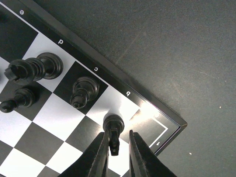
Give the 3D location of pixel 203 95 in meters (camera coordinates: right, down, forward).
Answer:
(0.081, 0.006, 0.136)

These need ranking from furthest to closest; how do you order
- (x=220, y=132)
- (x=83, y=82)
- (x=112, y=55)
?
(x=220, y=132), (x=112, y=55), (x=83, y=82)

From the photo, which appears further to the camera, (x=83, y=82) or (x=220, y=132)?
(x=220, y=132)

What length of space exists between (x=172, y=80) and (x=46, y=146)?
126mm

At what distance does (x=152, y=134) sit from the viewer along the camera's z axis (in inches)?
4.99

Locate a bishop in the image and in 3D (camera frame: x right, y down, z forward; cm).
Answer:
(84, 90), at (-2.2, 0.1, 9.3)

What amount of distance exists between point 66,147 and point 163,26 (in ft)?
0.44

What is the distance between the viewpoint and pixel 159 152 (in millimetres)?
132

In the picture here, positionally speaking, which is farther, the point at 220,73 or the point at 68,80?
the point at 220,73

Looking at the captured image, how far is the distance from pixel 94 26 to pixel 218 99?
132 mm

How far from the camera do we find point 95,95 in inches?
4.33

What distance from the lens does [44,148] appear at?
0.13 meters

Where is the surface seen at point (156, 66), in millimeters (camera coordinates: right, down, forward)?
(34, -20, 128)

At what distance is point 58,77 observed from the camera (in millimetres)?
110

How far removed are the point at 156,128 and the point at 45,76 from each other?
0.10 meters

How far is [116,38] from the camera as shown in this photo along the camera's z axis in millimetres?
121

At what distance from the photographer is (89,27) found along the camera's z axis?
118mm

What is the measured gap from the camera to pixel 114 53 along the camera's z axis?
0.12 metres

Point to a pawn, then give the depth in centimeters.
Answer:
(18, 99), 10.0 centimeters
